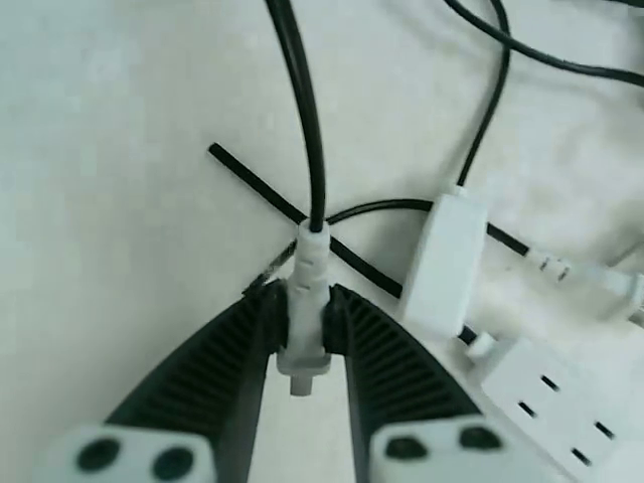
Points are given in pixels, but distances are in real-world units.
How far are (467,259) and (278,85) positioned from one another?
11.2 cm

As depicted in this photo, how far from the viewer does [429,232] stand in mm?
177

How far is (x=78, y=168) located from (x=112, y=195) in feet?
0.07

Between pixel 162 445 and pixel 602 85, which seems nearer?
pixel 162 445

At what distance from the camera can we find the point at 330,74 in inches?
8.04

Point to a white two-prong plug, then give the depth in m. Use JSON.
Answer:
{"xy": [305, 328], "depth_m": 0.128}

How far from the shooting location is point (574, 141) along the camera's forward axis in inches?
7.39

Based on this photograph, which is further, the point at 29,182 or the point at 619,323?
the point at 29,182

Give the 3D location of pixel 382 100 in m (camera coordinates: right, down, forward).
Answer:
(0.029, -0.059, 0.200)

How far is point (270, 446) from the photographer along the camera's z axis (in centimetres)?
18.6

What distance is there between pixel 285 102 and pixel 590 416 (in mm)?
169

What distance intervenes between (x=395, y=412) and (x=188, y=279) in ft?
0.44

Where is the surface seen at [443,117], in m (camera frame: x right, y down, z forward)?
(0.054, -0.050, 0.195)

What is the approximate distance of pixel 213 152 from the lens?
0.20 meters

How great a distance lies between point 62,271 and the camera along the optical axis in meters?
0.21

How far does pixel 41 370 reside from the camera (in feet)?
0.66

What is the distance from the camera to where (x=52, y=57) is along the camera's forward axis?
8.85 inches

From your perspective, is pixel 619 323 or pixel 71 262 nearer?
pixel 619 323
